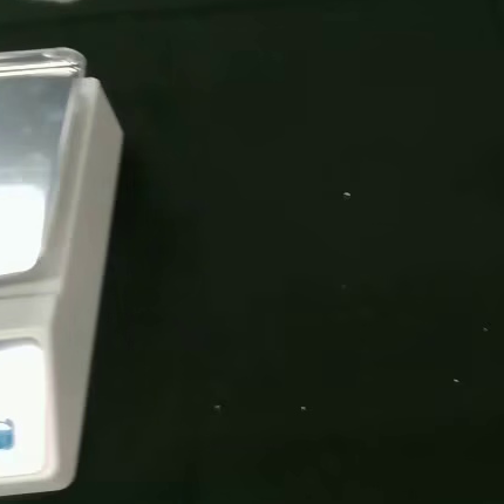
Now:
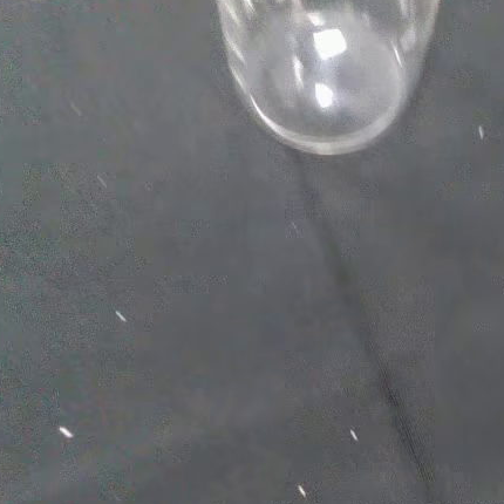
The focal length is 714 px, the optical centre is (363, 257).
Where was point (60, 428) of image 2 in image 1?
[450, 377]
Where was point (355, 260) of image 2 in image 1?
out of view
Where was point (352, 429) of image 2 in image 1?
out of view
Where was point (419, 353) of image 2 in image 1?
out of view
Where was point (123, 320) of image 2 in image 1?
[484, 331]
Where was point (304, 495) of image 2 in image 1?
out of view
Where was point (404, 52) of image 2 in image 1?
out of view
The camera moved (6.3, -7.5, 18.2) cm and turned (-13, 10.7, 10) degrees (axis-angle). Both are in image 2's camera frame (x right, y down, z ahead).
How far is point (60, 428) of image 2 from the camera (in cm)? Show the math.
In image 1: (450, 377)
Lens distortion: small
Corrected for the turn = (450, 377) rotated by (13, -10.7, -10) degrees = (321, 209)
Shift in x = 321 - 60 = 261 px
Pixels from centre = 321 - 363 = -42 px
Depth = (focal length * move right - pixels from centre * move ahead) / shift = (714 * 6.3 - (-42) * 18.2) / 261 = (4498.2 - (-764.4)) / 261 = 5262.6 / 261 = 20.2 cm
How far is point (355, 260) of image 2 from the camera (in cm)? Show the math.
In image 1: out of view, so can't triangulate
Depth by eye ≈ 22.9 cm
